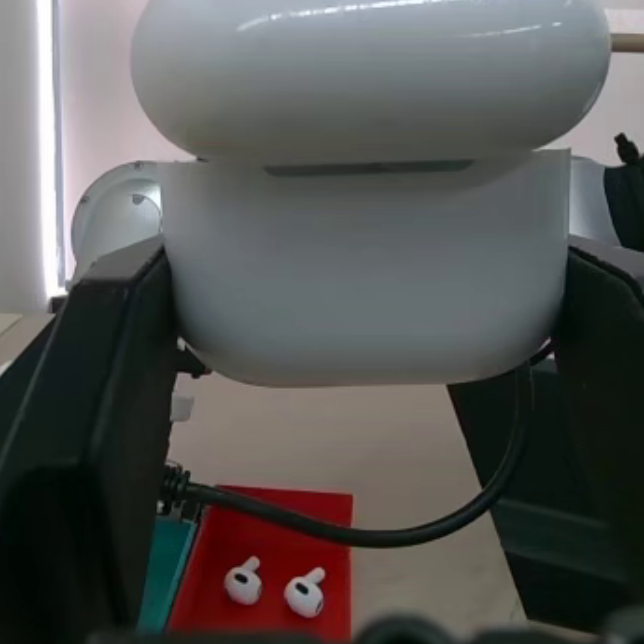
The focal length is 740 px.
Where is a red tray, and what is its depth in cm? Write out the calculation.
Position in the image: (230, 538)
Edge pixels: (187, 568), (349, 578)
Size in pixels = √((349 - 187)² + (578 - 568)²) = 162 px
Real size ≈ 7.4 cm
Depth = focal length × real size / size in pixels = 740 × 7.4 / 162 = 33.8 cm
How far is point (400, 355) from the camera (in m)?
0.089
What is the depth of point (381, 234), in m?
0.087
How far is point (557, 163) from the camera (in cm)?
8.5
